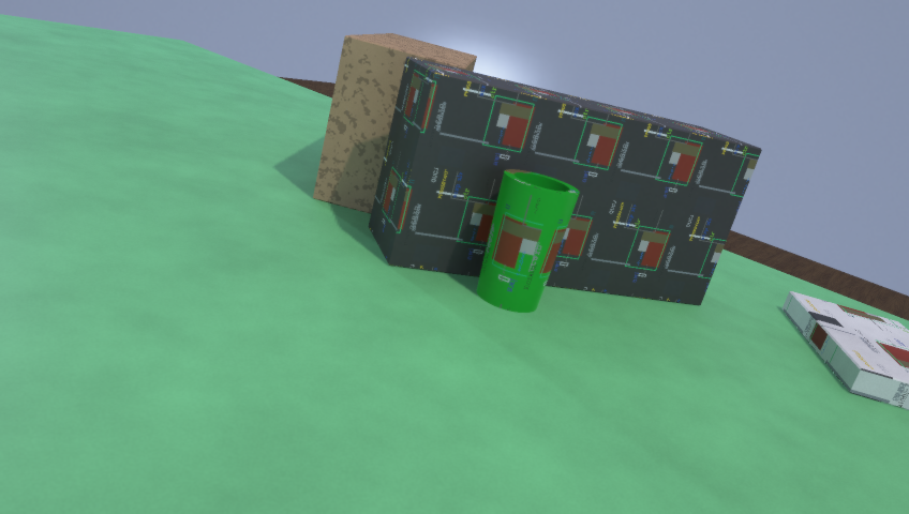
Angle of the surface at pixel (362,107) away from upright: 0 degrees
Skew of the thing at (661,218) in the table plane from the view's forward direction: 68 degrees
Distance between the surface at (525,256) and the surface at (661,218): 10.5 cm
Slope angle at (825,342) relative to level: 89 degrees
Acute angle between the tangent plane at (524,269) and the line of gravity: 3 degrees
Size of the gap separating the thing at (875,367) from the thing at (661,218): 6.2 cm
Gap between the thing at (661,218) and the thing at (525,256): 0.5 cm
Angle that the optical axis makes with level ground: 18 degrees
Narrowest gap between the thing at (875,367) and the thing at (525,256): 15.9 cm
